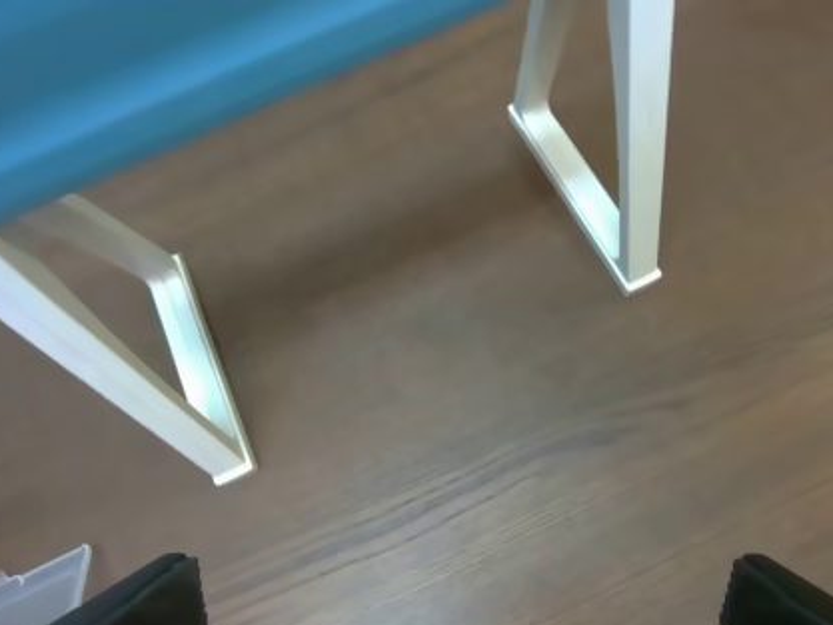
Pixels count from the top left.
the blue cloth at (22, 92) in-plane gripper correction ... 5.7 inches left, 2.0 inches up
the blue cloth distance along gripper axis ... 5.9 inches
